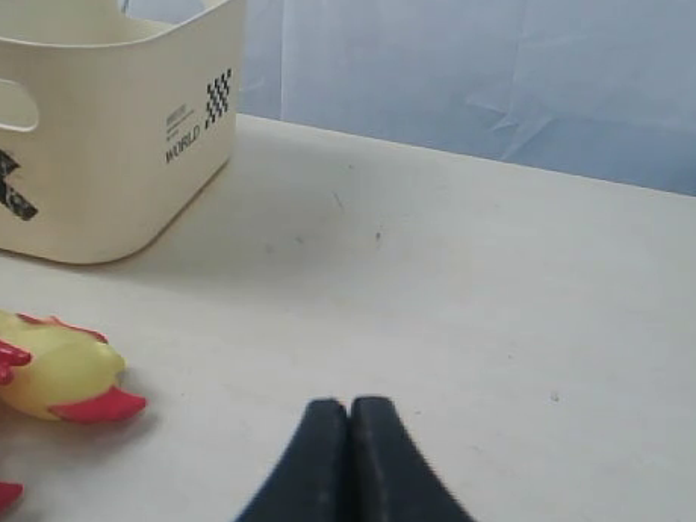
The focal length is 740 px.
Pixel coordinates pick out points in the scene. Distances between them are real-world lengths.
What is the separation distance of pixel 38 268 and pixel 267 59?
42.9 cm

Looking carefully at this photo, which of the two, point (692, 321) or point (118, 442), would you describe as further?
point (692, 321)

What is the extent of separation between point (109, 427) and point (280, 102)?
1.776 ft

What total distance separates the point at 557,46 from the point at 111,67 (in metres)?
0.474

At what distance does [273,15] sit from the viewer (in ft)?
2.555

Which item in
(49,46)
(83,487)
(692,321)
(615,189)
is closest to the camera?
(83,487)

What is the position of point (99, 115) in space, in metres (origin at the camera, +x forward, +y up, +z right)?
(0.401, 0.078, -0.133)

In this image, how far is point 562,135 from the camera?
75.9 centimetres

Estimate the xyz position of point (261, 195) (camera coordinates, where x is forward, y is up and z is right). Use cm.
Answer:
(56.1, 4.9, -6.6)

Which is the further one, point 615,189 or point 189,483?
point 615,189

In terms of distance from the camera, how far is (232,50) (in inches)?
21.28

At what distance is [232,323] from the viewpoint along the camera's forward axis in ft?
1.396

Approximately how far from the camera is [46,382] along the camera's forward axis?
32.7cm

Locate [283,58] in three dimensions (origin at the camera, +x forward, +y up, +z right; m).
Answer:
(0.798, 0.217, -0.069)

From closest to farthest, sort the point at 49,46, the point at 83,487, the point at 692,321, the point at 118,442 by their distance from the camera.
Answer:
the point at 83,487
the point at 118,442
the point at 49,46
the point at 692,321

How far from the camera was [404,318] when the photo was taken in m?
0.445

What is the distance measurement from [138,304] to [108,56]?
0.453 feet

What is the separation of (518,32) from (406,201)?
0.848 feet

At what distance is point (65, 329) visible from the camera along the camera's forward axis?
356mm

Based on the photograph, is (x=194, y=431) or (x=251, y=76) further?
(x=251, y=76)

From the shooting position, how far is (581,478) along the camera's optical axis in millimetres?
351

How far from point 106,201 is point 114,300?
57mm

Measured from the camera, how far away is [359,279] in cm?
47.7
